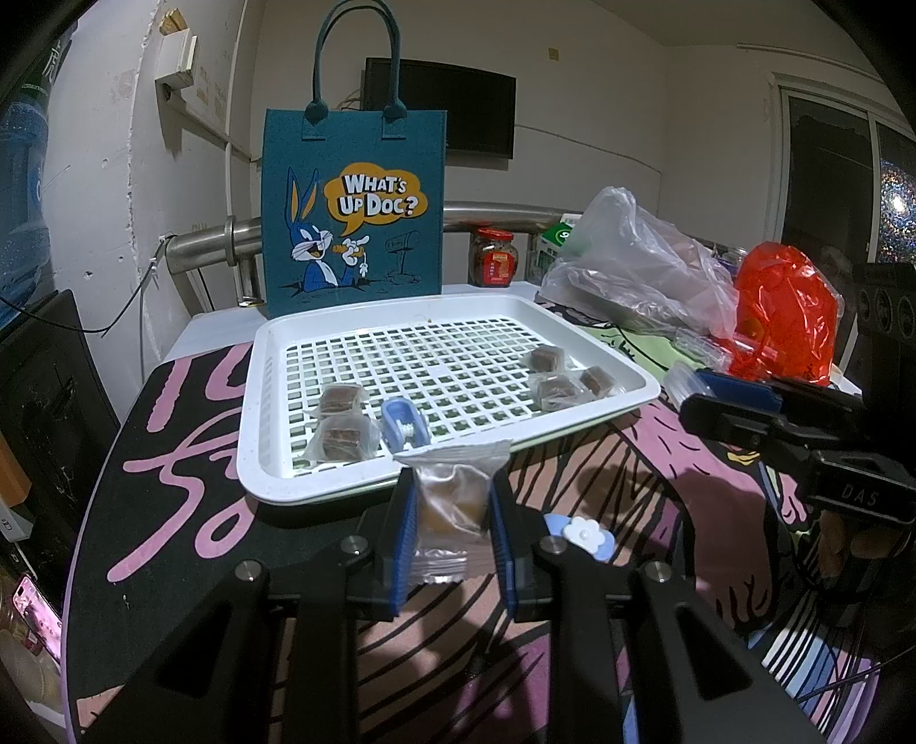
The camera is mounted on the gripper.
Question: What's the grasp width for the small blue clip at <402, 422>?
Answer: ~2.8 centimetres

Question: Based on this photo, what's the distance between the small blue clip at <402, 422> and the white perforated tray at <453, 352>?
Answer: ~13.9 centimetres

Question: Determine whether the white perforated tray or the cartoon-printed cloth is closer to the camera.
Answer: the cartoon-printed cloth

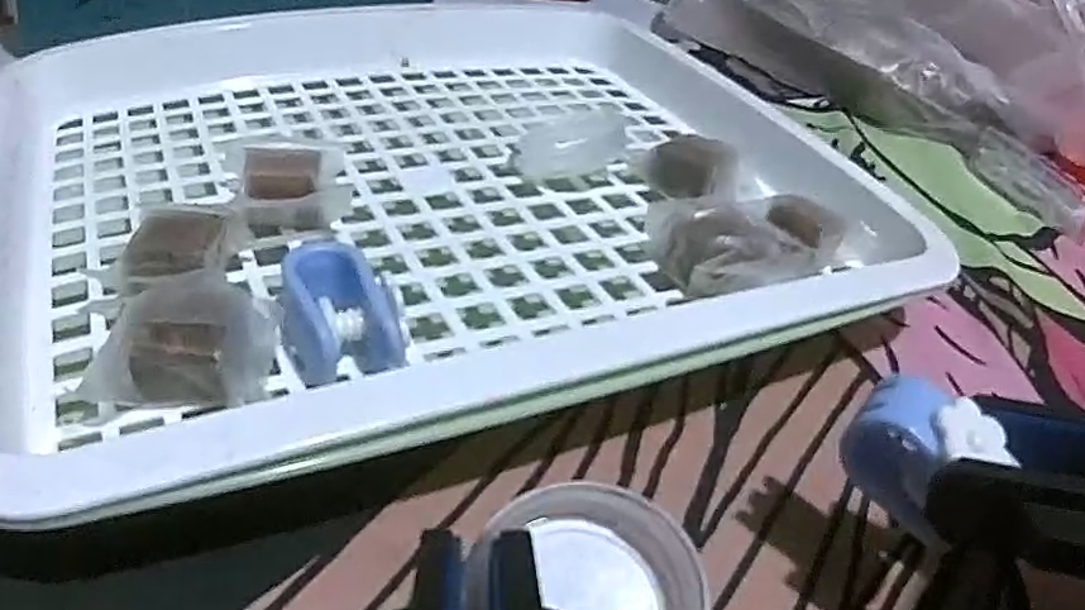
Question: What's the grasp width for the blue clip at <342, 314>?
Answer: ~2.7 centimetres

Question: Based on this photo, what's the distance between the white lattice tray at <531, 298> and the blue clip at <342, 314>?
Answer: ~6.4 centimetres

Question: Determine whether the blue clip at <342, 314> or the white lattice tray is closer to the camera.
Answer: the blue clip

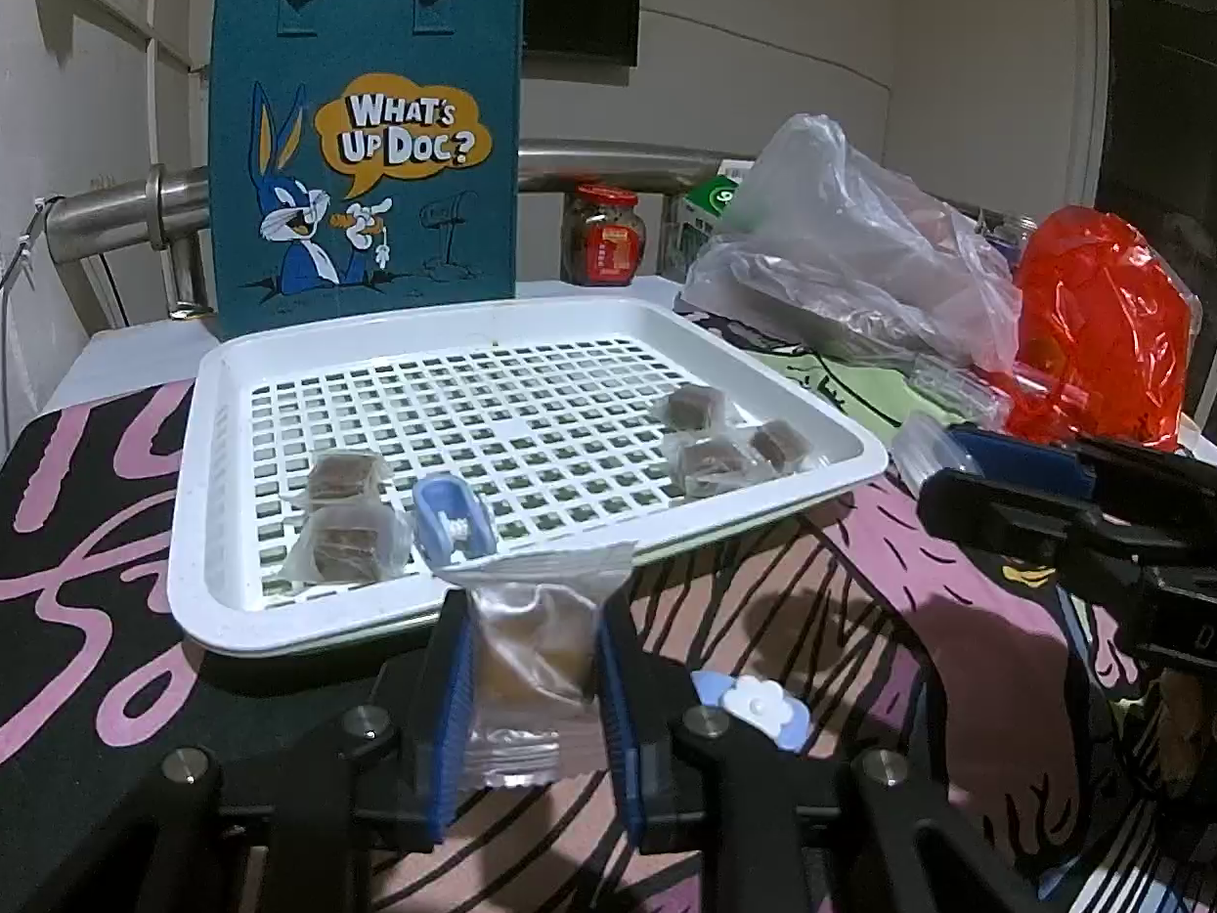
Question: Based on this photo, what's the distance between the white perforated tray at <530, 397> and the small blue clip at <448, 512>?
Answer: ~14.1 centimetres

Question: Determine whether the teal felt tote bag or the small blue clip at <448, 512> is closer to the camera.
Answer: the small blue clip

